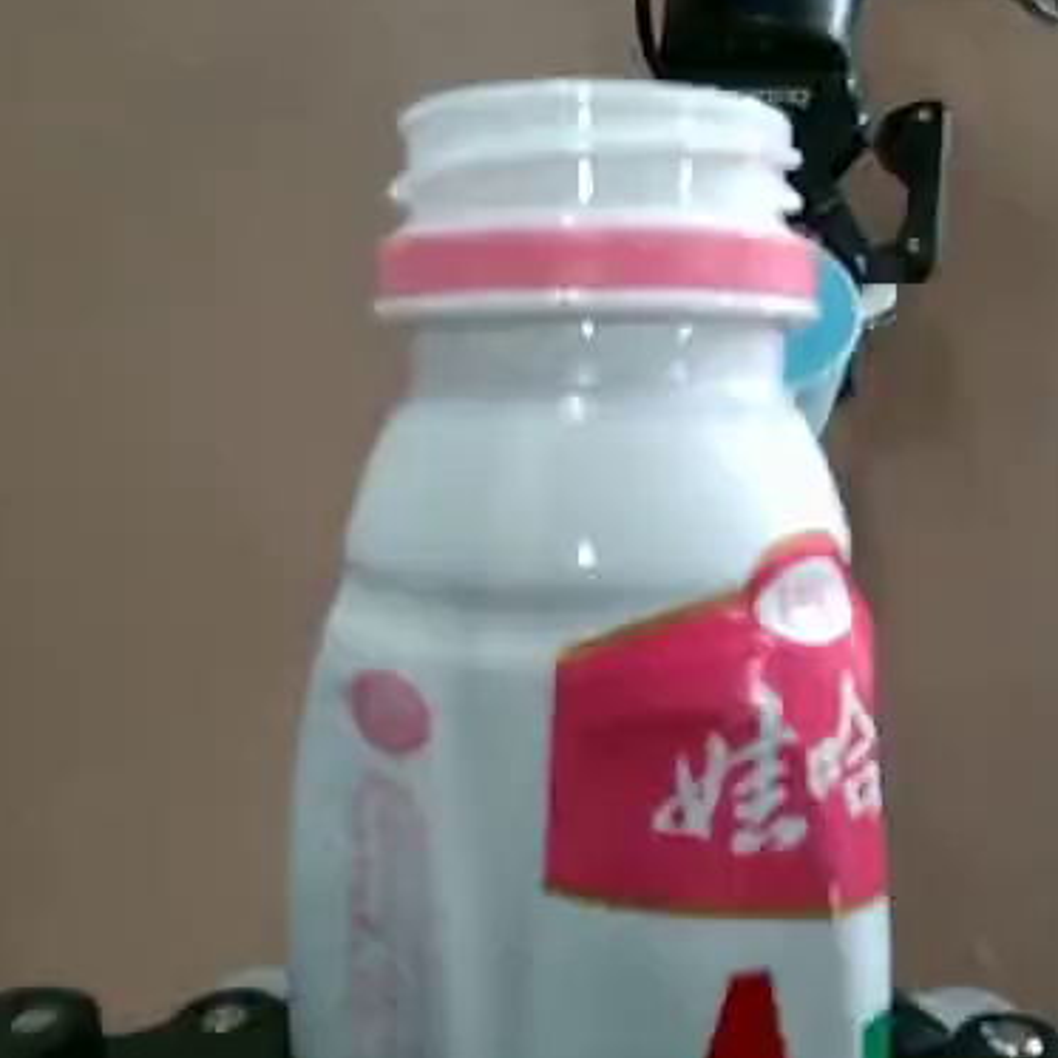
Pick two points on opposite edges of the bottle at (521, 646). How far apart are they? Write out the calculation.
Real size ≈ 4.6 cm
Endpoints: (319, 646), (872, 646)
Size in pixels = 872 − 319 = 553 px
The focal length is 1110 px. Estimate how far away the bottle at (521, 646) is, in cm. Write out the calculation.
Depth = focal length × real size ÷ size in pixels = 1110 × 4.6 ÷ 553 = 9.2 cm
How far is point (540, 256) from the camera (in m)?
0.09
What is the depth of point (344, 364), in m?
0.45
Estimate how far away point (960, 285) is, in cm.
48.1
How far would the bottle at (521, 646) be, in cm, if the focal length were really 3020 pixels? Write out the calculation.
Depth = focal length × real size ÷ size in pixels = 3020 × 4.6 ÷ 553 = 25.1 cm
